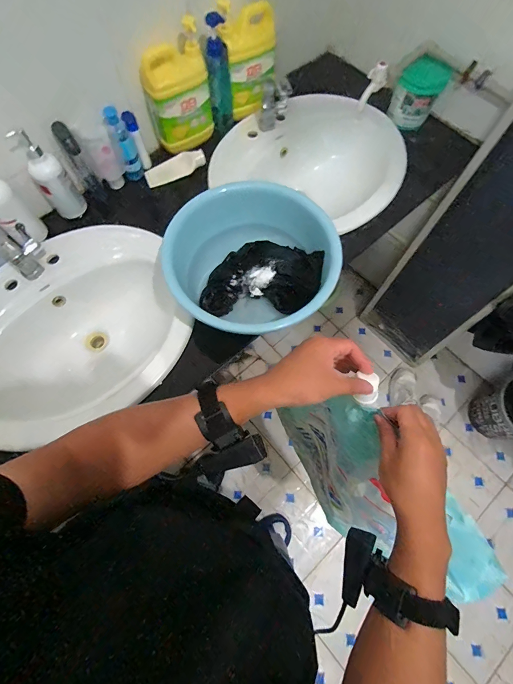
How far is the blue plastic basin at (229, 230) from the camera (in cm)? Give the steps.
Endpoints: (159, 258), (342, 258)
Real span ≈ 36.6 cm
Apparent span = 342 - 159 = 183 px
Focal length ≈ 330 px
Distance from the camera = focal length · real span / apparent span = 330 · 36.6 / 183 = 66.0 cm
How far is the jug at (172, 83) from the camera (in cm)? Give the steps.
Endpoints: (182, 18), (210, 137)
Real span ≈ 28.6 cm
Apparent span = √((210 - 182)² + (137 - 18)²) = 122 px
Distance from the camera = focal length · real span / apparent span = 330 · 28.6 / 122 = 77.4 cm
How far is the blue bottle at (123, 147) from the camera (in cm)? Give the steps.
Endpoints: (108, 105), (137, 181)
Real span ≈ 19.1 cm
Apparent span = √((137 - 108)² + (181 - 105)²) = 81 px
Distance from the camera = focal length · real span / apparent span = 330 · 19.1 / 81 = 77.8 cm
